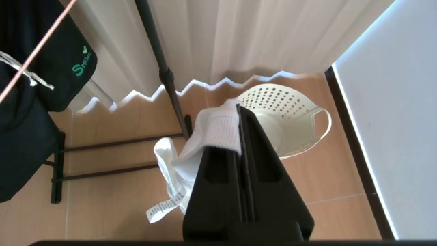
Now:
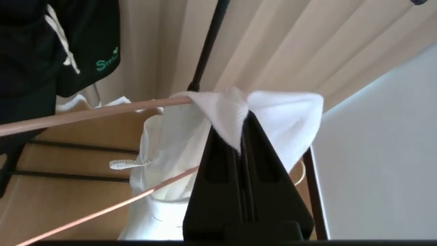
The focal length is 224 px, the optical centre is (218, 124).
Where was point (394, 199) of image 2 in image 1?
out of view
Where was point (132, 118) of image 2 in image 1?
[148, 107]
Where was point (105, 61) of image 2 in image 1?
[80, 64]
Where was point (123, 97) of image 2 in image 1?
[133, 90]
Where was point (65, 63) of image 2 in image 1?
[31, 84]
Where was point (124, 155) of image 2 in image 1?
[149, 143]
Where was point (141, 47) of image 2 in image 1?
[123, 35]
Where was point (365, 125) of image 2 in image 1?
[402, 46]
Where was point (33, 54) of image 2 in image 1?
out of view
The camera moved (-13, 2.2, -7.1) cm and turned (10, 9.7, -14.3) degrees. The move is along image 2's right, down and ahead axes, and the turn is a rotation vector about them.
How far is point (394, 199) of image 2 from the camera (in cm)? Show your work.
Match in image 1: out of view, so can't triangulate
Depth ≈ 104.7 cm
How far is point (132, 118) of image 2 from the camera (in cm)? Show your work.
Match in image 1: (148, 107)
Lens distortion: small
With the camera's turn undone = (148, 107) rotated by (-10, -9.7, 14.3) degrees = (106, 123)
Parallax in x = 106 - 132 = -26 px
Pixels from centre = 106 - 218 = -112 px
Depth = (focal length · move right - pixels from centre · move ahead) / parallax = (224 · (-13) - (-112) · (-7.1)) / (-26) = (-2912 - 795.2) / (-26) = -3707.2 / (-26) = 142.6 cm
